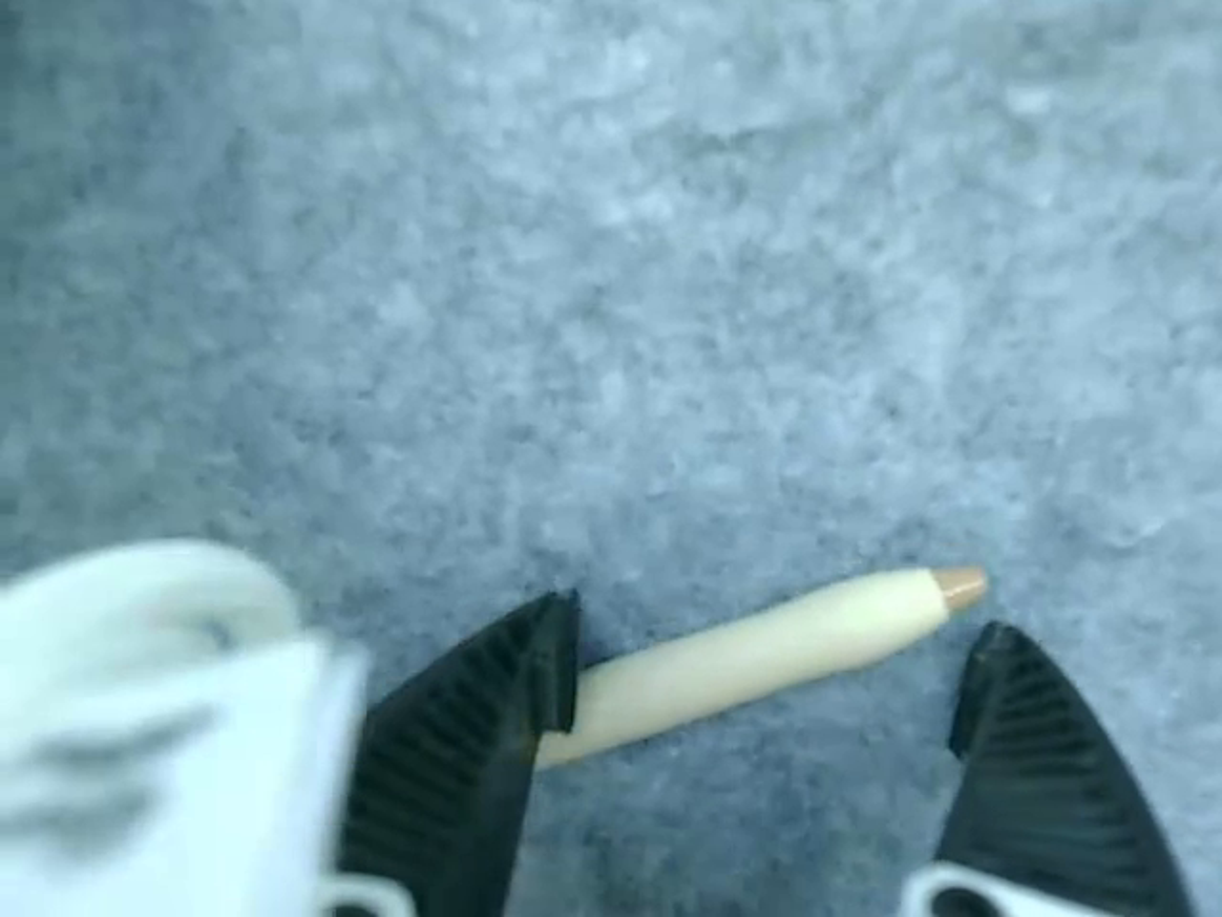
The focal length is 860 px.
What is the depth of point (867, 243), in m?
0.097
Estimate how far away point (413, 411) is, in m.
0.108
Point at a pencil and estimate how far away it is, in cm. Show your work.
Pixel: (764, 652)
Opposite edges: (742, 618), (768, 694)
Span in pixels = √((768 − 742)² + (694 − 618)²) = 80 px
Physical span ≈ 1.0 cm
Depth = focal length × physical span ÷ span in pixels = 860 × 1.0 ÷ 80 = 10.8 cm
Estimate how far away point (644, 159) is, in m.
0.097
